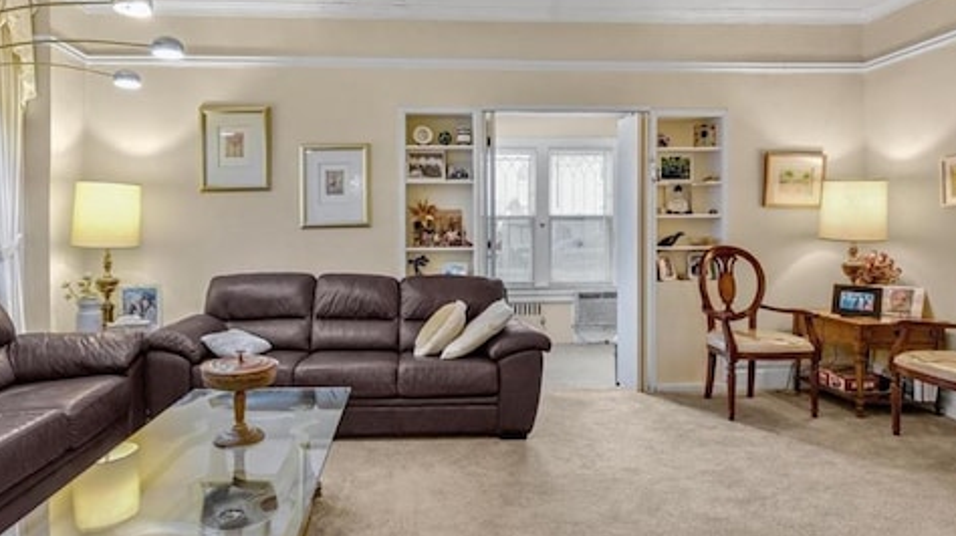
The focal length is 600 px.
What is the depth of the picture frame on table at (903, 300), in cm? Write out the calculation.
Opposite edges: (881, 302), (925, 302)
Real span ~ 28.5 cm
Span in the image = 925 - 881 = 44 px
Depth = focal length * real span / span in the image = 600 * 28.5 / 44 = 388.6 cm
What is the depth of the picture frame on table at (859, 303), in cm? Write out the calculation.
Opposite edges: (832, 299), (881, 302)
Real span ~ 32.3 cm
Span in the image = sqrt((881 - 832)**2 + (302 - 299)**2) = 49 px
Depth = focal length * real span / span in the image = 600 * 32.3 / 49 = 395.5 cm
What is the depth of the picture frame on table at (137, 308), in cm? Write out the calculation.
Opposite edges: (116, 318), (159, 318)
Real span ~ 30.2 cm
Span in the image = 159 - 116 = 43 px
Depth = focal length * real span / span in the image = 600 * 30.2 / 43 = 421.4 cm
